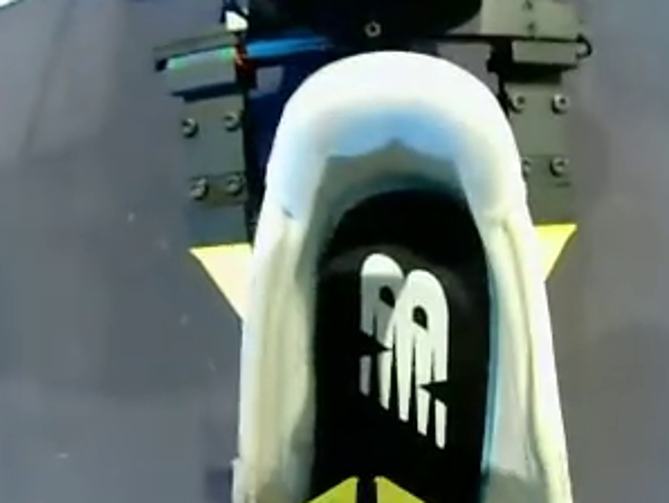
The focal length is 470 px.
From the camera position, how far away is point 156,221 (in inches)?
7.87

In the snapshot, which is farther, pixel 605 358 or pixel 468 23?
pixel 605 358

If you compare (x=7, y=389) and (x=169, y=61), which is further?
(x=7, y=389)

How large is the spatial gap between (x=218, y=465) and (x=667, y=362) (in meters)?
0.206

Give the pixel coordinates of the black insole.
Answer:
[405,340]

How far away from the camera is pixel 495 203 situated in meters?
0.092

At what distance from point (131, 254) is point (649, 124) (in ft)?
0.830

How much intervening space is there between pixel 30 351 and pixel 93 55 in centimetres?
15.8

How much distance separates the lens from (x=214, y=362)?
18.8 centimetres

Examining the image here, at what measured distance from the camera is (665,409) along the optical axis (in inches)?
6.61

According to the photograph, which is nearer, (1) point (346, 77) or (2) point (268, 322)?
(1) point (346, 77)

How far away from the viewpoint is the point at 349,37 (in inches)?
5.08

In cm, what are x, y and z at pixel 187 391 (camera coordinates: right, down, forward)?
(-6.3, 5.8, 18.7)

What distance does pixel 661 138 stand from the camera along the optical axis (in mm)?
189

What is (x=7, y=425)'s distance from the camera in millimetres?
191

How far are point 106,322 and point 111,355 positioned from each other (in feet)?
0.050

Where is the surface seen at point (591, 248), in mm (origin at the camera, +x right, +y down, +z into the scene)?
(110, -4, 183)

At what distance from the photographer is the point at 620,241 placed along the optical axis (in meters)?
0.182
